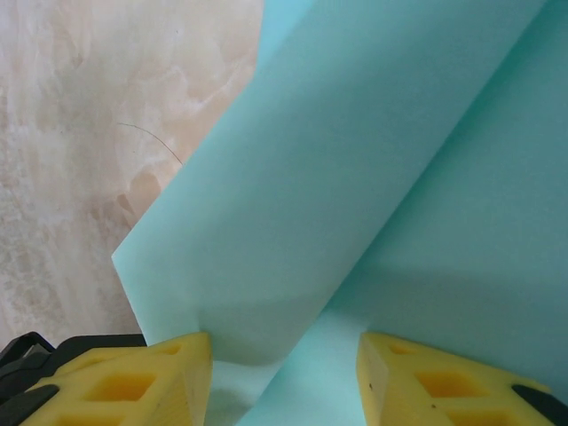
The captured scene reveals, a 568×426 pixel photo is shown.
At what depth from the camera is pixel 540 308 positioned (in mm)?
65

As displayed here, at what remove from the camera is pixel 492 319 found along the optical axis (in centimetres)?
7.1

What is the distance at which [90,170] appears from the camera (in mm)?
177

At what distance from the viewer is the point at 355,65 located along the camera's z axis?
69 millimetres

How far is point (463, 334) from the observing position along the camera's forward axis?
0.07 metres

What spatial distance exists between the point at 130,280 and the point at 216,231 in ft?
0.10

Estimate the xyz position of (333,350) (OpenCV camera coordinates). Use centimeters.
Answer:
(1.4, 3.8, 9.9)

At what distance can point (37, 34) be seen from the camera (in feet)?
0.60

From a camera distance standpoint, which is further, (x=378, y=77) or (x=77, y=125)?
(x=77, y=125)

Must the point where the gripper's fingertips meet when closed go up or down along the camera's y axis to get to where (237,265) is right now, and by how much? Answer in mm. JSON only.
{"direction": "up", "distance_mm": 23}

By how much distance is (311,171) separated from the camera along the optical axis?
7.7cm

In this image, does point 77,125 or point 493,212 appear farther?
point 77,125

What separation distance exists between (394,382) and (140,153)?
0.410 feet

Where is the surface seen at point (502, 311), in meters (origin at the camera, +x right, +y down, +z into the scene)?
(0.044, 0.019, 0.069)

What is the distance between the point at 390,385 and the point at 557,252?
3.9cm

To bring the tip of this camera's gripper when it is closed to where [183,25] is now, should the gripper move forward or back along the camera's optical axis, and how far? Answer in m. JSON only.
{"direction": "forward", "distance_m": 0.018}

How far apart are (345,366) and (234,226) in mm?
50

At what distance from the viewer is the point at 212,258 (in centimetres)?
8.7

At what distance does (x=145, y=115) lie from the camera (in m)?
0.14

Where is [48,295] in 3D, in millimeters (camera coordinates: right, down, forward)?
(-187, 63, 274)

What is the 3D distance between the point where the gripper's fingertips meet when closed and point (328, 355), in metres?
0.01

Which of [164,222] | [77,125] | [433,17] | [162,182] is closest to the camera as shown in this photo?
[433,17]

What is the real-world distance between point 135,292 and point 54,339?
0.848 ft

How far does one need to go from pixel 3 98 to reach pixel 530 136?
30.8cm

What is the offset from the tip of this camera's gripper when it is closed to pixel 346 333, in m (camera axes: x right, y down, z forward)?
(0.016, -0.004, 0.001)

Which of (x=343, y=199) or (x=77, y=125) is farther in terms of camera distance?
(x=77, y=125)

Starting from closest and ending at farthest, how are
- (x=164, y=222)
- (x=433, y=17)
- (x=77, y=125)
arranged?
(x=433, y=17)
(x=164, y=222)
(x=77, y=125)
